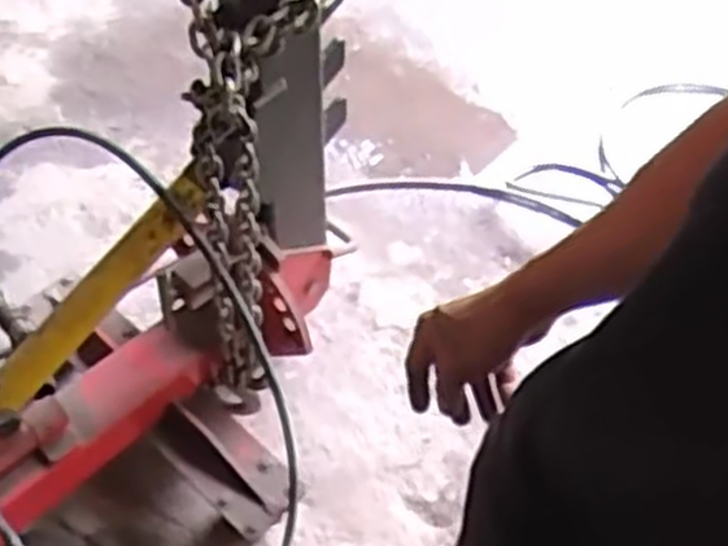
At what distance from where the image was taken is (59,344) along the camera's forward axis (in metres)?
1.184

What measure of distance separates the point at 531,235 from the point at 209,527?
82.5cm

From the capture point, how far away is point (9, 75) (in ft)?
6.482

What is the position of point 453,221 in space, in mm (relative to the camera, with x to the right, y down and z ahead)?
(172, -101, 1873)

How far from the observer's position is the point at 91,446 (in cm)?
131.1

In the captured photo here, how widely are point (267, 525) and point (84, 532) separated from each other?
0.956 feet

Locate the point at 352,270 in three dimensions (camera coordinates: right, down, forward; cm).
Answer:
(-2.2, -0.5, 173.1)

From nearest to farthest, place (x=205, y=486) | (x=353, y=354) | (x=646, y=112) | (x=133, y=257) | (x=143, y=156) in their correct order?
(x=133, y=257) < (x=205, y=486) < (x=353, y=354) < (x=143, y=156) < (x=646, y=112)

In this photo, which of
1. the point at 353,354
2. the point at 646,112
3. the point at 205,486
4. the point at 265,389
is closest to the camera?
the point at 205,486

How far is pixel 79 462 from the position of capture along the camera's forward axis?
1.301 meters

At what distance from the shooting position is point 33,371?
1.171 metres

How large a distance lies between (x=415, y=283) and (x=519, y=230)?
0.799ft

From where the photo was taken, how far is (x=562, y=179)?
6.419ft

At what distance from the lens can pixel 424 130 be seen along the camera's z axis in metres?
2.037

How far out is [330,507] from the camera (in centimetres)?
148.2

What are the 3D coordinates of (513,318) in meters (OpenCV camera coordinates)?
(0.103, 0.031, 0.684)

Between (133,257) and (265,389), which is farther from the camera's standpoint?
(265,389)

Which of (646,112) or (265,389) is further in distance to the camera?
(646,112)

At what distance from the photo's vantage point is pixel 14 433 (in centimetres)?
119.8

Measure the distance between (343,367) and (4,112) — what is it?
90.1 centimetres

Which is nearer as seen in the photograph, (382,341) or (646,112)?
(382,341)

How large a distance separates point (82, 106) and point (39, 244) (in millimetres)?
381

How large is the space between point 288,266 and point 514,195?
654mm
